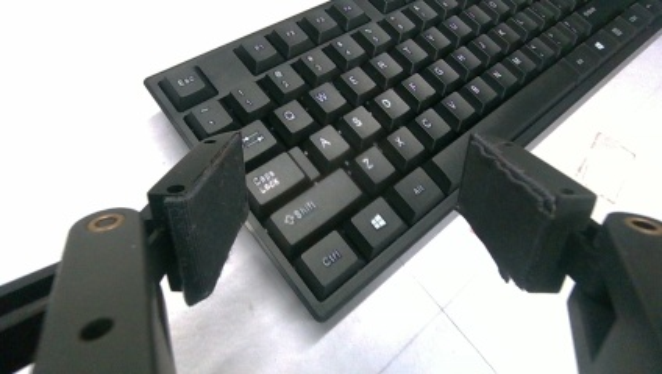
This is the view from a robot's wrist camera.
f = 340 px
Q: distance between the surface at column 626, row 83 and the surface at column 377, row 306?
22.8 cm.
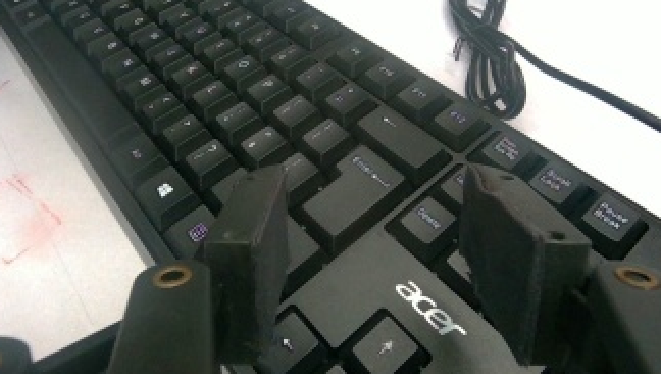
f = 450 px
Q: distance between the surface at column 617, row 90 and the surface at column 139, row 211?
21.2 cm.
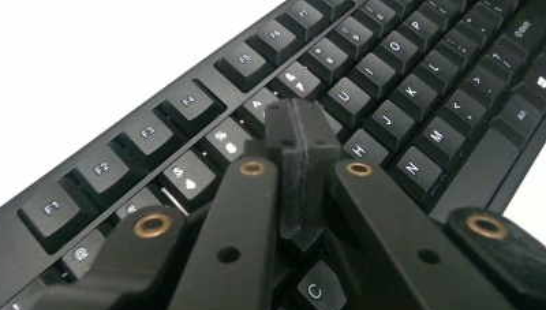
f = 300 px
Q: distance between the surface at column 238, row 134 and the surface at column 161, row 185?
3.2 cm.
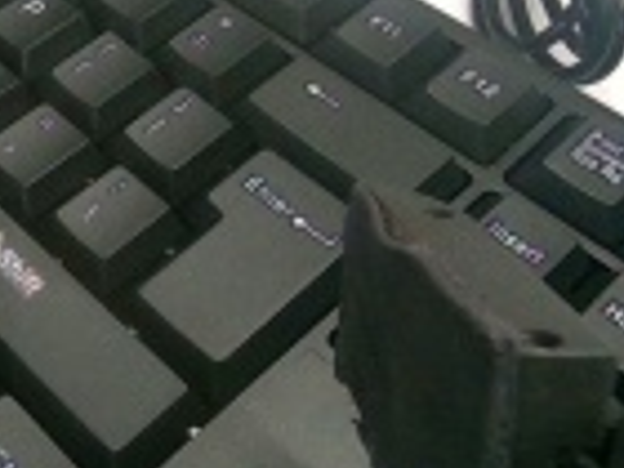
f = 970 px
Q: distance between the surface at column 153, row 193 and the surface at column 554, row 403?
9.1 cm.
